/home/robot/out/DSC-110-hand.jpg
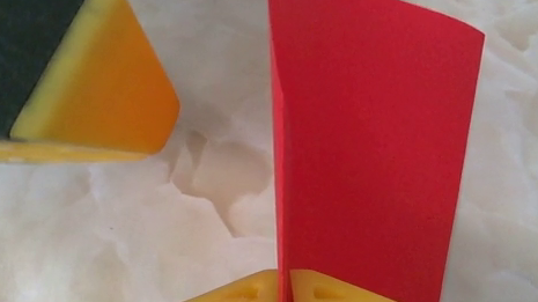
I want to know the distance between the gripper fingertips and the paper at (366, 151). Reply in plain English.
Approximately 6.0 centimeters.
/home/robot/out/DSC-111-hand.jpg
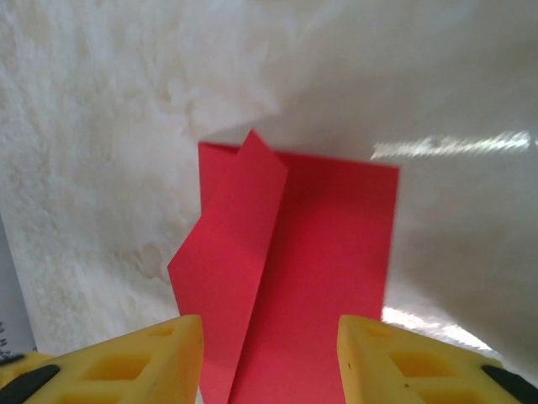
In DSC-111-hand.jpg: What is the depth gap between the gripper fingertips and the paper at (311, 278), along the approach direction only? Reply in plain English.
Approximately 3.5 centimeters.
